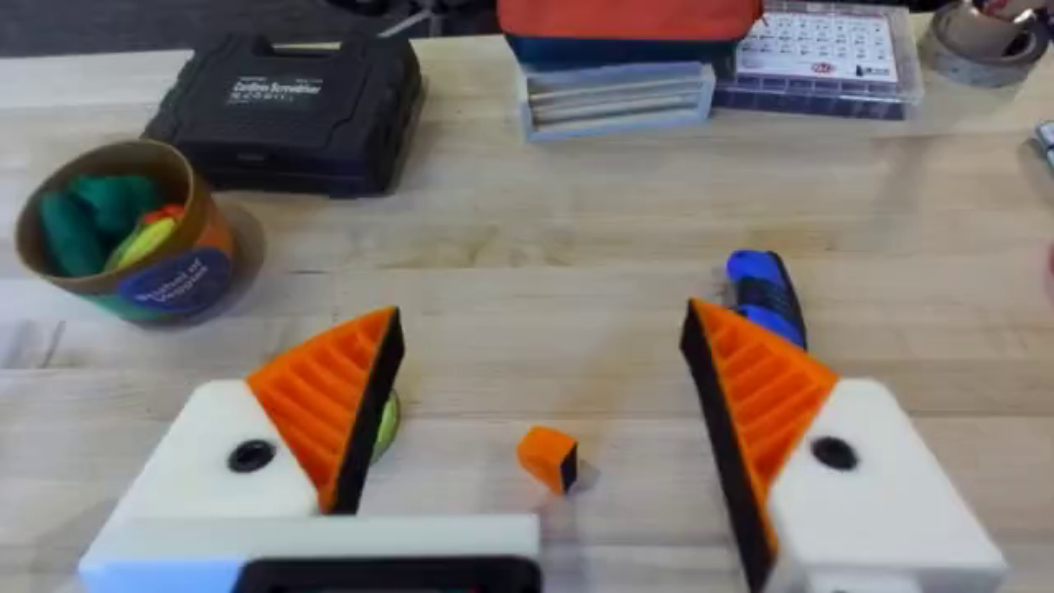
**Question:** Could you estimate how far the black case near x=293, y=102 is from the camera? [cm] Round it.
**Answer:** ~57 centimeters

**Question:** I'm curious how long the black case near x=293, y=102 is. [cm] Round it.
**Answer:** ~24 centimeters

